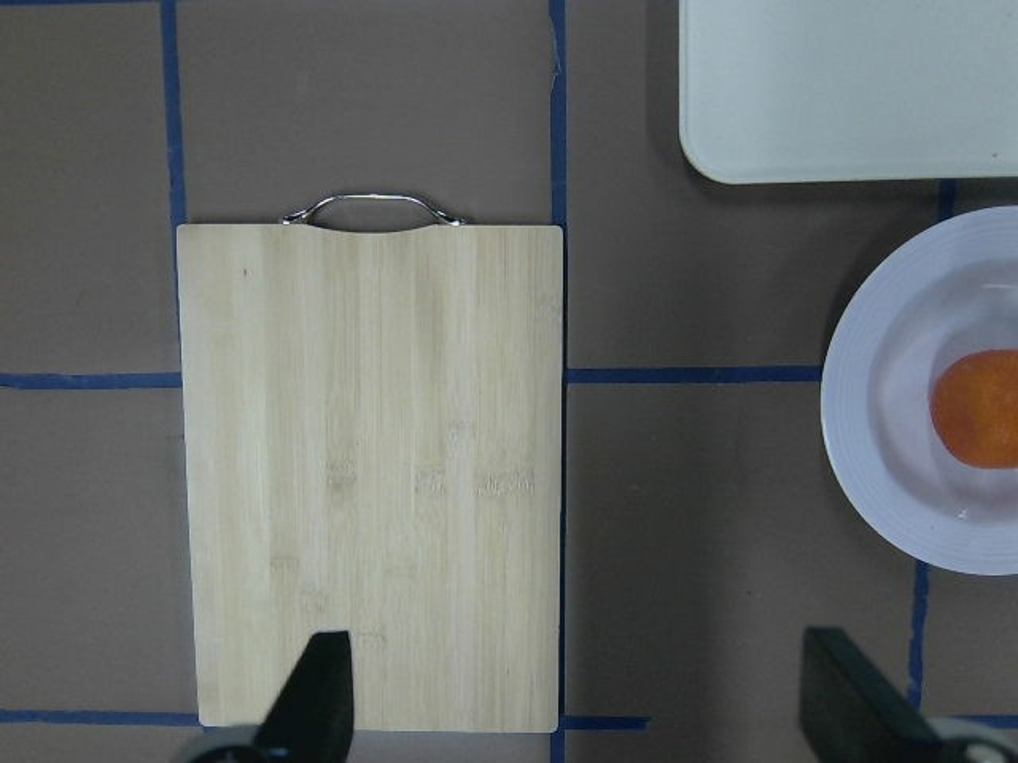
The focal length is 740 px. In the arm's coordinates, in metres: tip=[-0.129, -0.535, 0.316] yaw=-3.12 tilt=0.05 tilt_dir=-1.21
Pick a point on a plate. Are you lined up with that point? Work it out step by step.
Plate: at (939, 302)
Going straight down, the gripper lands at: (544, 439)
Offset right in the image ~ 0.242 m
Offset up in the image ~ 0.081 m
Image right, in the arm's axes = (cos(yaw), sin(yaw)) = (cos(-3.12), sin(-3.12)) = (-1.000, -0.022)
Image up, in the arm's axes = (-sin(yaw), cos(yaw)) = (0.022, -1.000)
Move = offset right * image right + offset up * image up = 0.242 * (-1.000, -0.022) + 0.081 * (0.022, -1.000) = (-0.240, -0.086) m
Goal = tip + move = (-0.129, -0.535) + (-0.240, -0.086) = (-0.369, -0.621) m
Length of the move = sqrt((-0.240)**2 + (-0.086)**2) = 0.255 m
Lined up (within 0.02 m)? 0.255 >= 0.02, so no
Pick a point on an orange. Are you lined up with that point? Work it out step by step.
Orange: at (974, 404)
Going straight down, the gripper lands at: (544, 439)
Offset right in the image ~ 0.246 m
Offset up in the image ~ 0.022 m
Image right, in the arm's axes = (cos(yaw), sin(yaw)) = (cos(-3.12), sin(-3.12)) = (-1.000, -0.022)
Image up, in the arm's axes = (-sin(yaw), cos(yaw)) = (0.022, -1.000)
Move = offset right * image right + offset up * image up = 0.246 * (-1.000, -0.022) + 0.022 * (0.022, -1.000) = (-0.246, -0.027) m
Goal = tip + move = (-0.129, -0.535) + (-0.246, -0.027) = (-0.375, -0.562) m
Length of the move = sqrt((-0.246)**2 + (-0.027)**2) = 0.247 m
Lined up (within 0.02 m)? 0.247 >= 0.02, so no
